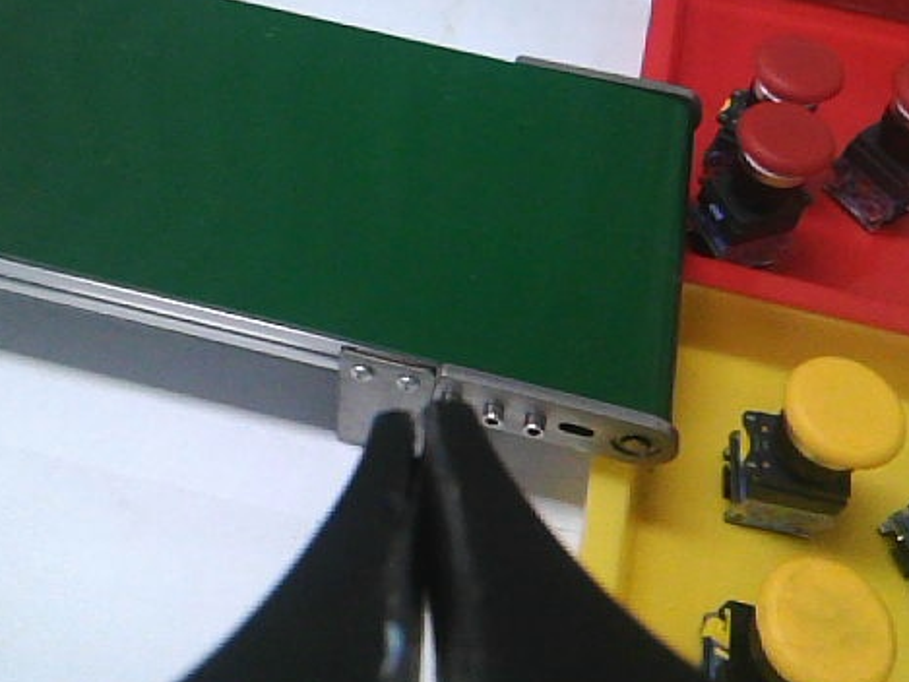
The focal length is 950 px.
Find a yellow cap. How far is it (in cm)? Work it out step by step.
Location: (822, 622)
Opposite edges: (780, 675), (867, 587)
Apparent size = √((867 − 780)² + (675 − 587)²) = 124 px
Real size ≈ 3.5 cm
Depth = focal length × real size / apparent size = 950 × 3.5 / 124 = 26.8 cm
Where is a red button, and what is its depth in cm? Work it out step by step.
Location: (797, 68)
Opposite edges: (758, 62), (842, 79)
Apparent size = √((842 − 758)² + (79 − 62)²) = 86 px
Real size ≈ 3.4 cm
Depth = focal length × real size / apparent size = 950 × 3.4 / 86 = 37.6 cm
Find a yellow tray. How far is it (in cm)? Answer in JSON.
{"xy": [663, 553], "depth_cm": 34.8}
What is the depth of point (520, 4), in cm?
53.3
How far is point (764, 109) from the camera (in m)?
0.38
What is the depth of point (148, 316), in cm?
32.6
